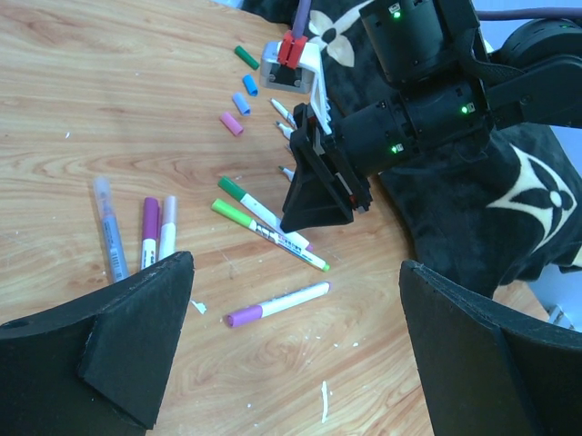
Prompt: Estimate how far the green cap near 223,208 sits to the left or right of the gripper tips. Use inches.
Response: Compared with the fingertips, the green cap near 223,208 sits off to the side by 3.0 in to the left.

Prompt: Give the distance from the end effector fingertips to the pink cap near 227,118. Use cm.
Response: From the end effector fingertips to the pink cap near 227,118 it is 32.5 cm.

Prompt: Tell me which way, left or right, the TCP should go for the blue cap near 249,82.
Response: With the gripper as reference, the blue cap near 249,82 sits to the left.

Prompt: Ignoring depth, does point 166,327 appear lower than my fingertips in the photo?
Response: Yes.

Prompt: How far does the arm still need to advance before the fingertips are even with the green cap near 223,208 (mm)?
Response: Moving straight along its axis, the tool tip reaches the level of the green cap near 223,208 after 152 mm.

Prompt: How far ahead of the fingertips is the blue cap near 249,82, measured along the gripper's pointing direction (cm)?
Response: The approach depth from the fingertips to the blue cap near 249,82 is about 38.7 cm.

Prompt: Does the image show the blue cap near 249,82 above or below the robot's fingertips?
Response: The blue cap near 249,82 appears above the robot's fingertips in the image.

